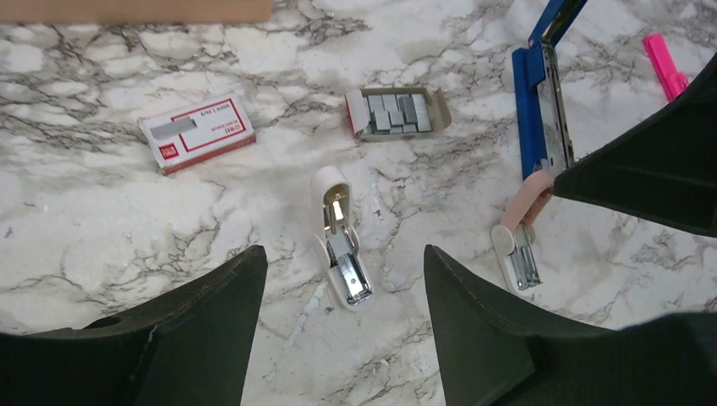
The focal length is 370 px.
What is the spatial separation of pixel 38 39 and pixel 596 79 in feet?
1.66

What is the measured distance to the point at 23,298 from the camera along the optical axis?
0.22 meters

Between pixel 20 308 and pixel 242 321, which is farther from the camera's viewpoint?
pixel 20 308

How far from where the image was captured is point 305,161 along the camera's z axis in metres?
0.29

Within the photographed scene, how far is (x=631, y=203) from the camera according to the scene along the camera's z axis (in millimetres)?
196

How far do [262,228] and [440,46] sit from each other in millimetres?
238

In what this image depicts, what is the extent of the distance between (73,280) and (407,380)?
23.7 cm

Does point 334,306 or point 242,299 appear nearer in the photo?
point 242,299

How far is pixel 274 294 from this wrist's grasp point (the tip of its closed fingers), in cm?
13.1

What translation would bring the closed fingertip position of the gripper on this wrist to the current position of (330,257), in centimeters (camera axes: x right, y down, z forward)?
(-1.6, 1.7, 11.5)

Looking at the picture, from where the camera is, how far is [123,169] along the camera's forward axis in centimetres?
24.7

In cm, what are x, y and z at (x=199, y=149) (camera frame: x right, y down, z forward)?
(-11.1, -4.0, 24.9)

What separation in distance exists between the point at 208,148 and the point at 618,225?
39.0 centimetres

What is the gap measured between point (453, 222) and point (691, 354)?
28.4cm

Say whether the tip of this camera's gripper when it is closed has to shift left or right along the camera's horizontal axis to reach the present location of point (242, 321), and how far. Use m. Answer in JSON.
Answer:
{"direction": "left", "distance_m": 0.031}

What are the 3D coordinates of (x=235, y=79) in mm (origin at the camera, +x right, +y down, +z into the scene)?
(-98, -98, 282)

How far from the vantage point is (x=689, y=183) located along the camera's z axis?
0.17 m

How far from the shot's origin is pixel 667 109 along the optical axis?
17.1 cm

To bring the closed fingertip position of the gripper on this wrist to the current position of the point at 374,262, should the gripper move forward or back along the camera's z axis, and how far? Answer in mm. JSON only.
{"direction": "forward", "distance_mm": 137}

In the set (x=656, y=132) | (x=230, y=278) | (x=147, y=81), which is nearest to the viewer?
(x=230, y=278)

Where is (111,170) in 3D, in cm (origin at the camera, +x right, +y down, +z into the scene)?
(-16.9, -2.5, 24.4)

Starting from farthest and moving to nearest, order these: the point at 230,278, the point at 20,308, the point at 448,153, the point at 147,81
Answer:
the point at 448,153
the point at 147,81
the point at 20,308
the point at 230,278

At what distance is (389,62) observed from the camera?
327 millimetres

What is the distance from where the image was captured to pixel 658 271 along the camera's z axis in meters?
0.37

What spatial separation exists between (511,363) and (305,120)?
0.847ft

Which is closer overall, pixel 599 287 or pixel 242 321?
pixel 242 321

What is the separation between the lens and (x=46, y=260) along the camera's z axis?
8.83 inches
